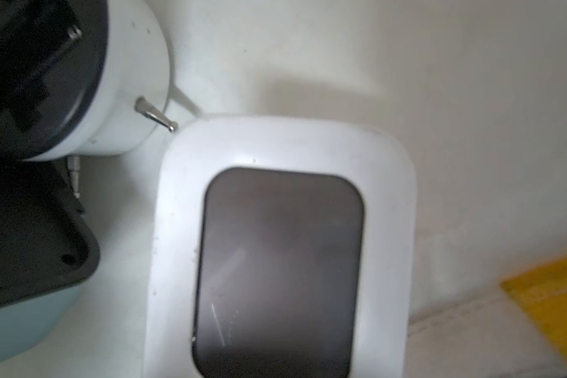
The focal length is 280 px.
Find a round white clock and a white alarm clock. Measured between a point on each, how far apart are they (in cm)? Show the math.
Round white clock: at (109, 76), depth ~ 8.5 cm
White alarm clock: at (280, 283), depth ~ 7.1 cm
Offset across the image ~ 7.5 cm
Depth offset = 8.5 - 7.1 = 1.4 cm
Straight-line distance = sqrt(offset across the image**2 + depth offset**2) = sqrt(7.5**2 + 1.4**2) = 7.6 cm
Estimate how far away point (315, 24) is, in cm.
10.2
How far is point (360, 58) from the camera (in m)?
0.10
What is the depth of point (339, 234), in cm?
7.1
